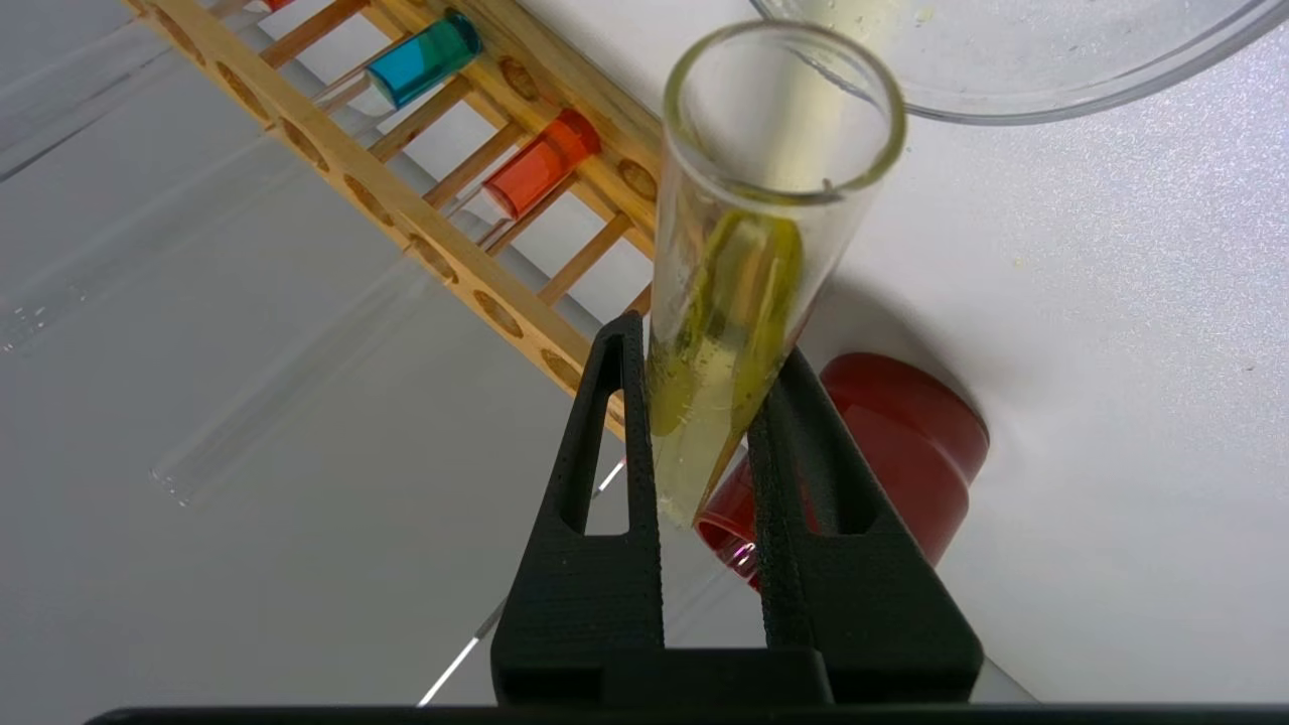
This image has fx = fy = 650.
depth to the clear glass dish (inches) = 5.7
